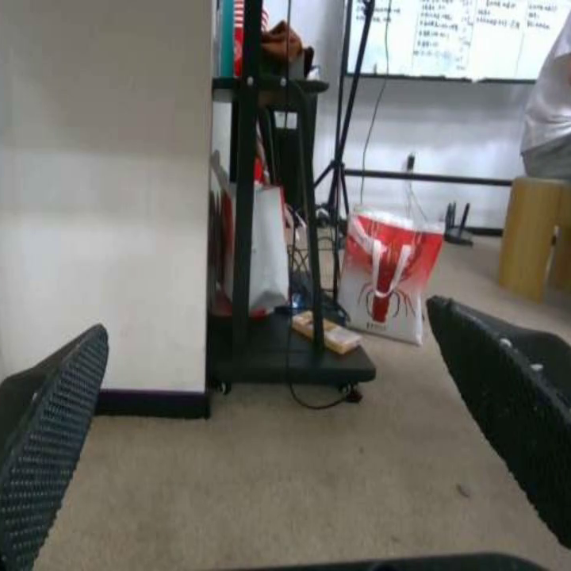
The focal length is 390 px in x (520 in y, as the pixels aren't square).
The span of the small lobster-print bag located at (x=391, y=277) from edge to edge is 26.3 cm.
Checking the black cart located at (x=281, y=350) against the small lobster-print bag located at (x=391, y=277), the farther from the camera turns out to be the small lobster-print bag.
